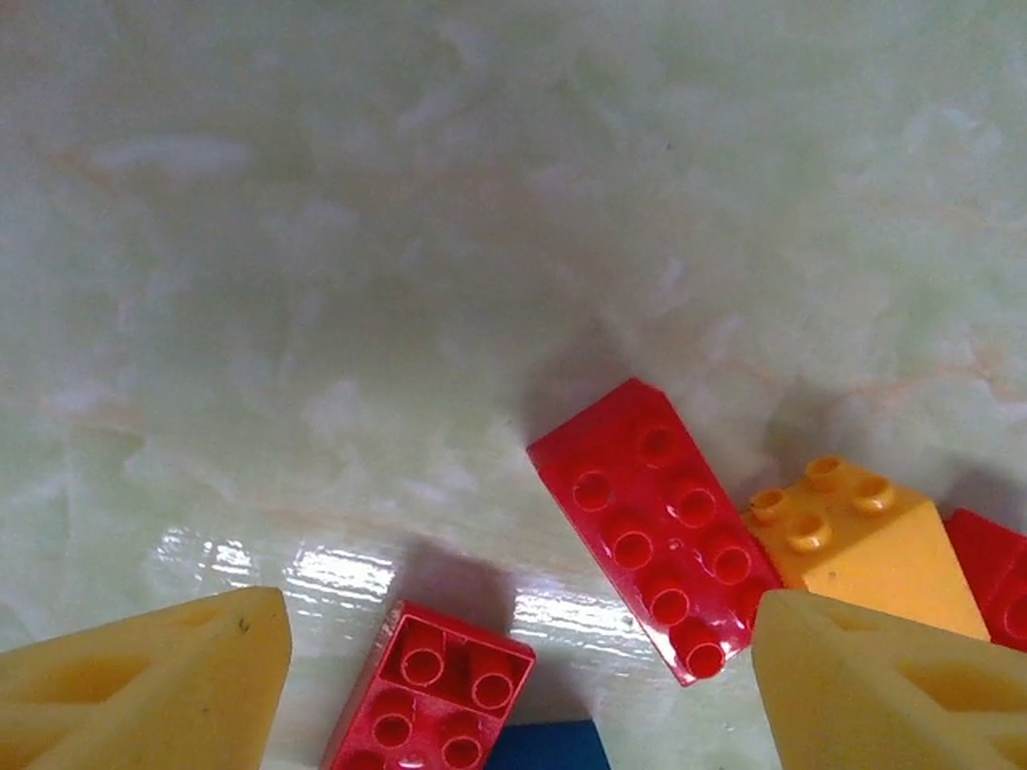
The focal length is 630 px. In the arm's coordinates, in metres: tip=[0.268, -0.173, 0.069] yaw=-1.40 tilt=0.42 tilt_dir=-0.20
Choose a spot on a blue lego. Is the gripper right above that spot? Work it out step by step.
Blue lego: at (565, 745)
Spot straight below the gripper: (485, 481)
Gap right in the picture ≈ 0.020 m
Gap up in the picture ≈ -0.066 m
Picture right, in the arm's axes = (cos(yaw), sin(yaw)) = (cos(-1.40), sin(-1.40)) = (0.170, -0.985)
Picture up, in the arm's axes = (-sin(yaw), cos(yaw)) = (0.985, 0.170)
Move = gap right × picture right + gap up × picture up = 0.020 × (0.170, -0.985) + (-0.066) × (0.985, 0.170) = (-0.062, -0.031) m
Goal = tip + move = (0.268, -0.173) + (-0.062, -0.031) = (0.206, -0.204) m
Length of the move = √((-0.062)² + (-0.031)²) = 0.069 m
Lined up (within 0.02 m)? 0.069 ≥ 0.02, so no
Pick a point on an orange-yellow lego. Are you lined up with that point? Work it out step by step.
Orange-yellow lego: at (846, 536)
Spot straight below the gripper: (485, 481)
Gap right in the picture ≈ 0.074 m
Gap up in the picture ≈ -0.006 m
Picture right, in the arm's axes = (cos(yaw), sin(yaw)) = (cos(-1.40), sin(-1.40)) = (0.170, -0.985)
Picture up, in the arm's axes = (-sin(yaw), cos(yaw)) = (0.985, 0.170)
Move = gap right × picture right + gap up × picture up = 0.074 × (0.170, -0.985) + (-0.006) × (0.985, 0.170) = (0.007, -0.074) m
Goal = tip + move = (0.268, -0.173) + (0.007, -0.074) = (0.275, -0.247) m
Length of the move = √(0.007² + (-0.074)²) = 0.074 m
Lined up (within 0.02 m)? 0.074 ≥ 0.02, so no
